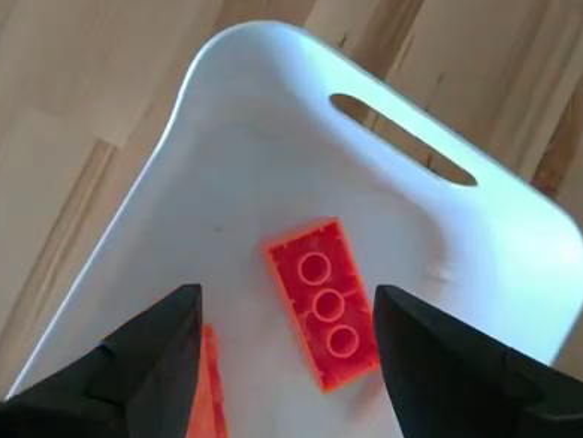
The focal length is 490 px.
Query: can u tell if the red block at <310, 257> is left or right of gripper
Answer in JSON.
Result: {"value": "right"}
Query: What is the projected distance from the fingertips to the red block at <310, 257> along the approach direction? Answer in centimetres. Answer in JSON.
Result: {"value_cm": 8.0}
